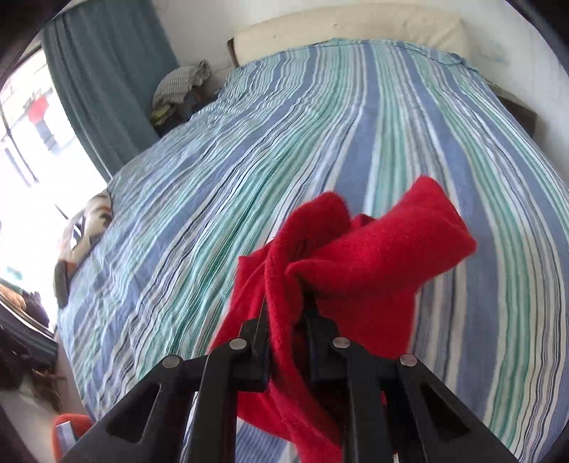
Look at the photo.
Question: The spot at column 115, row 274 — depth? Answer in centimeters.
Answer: 38.1

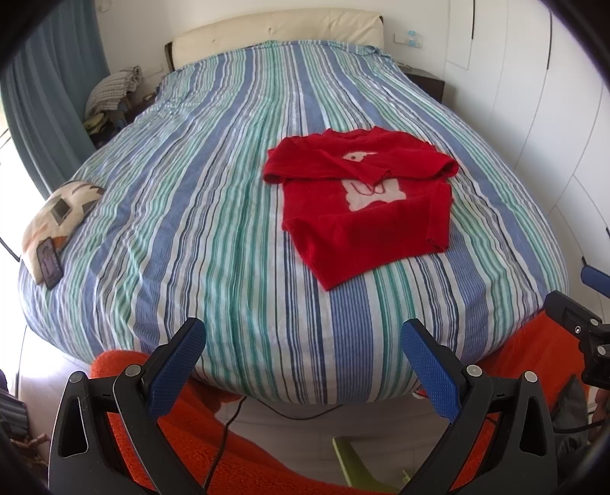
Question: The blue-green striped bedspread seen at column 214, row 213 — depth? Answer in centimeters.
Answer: 39.8

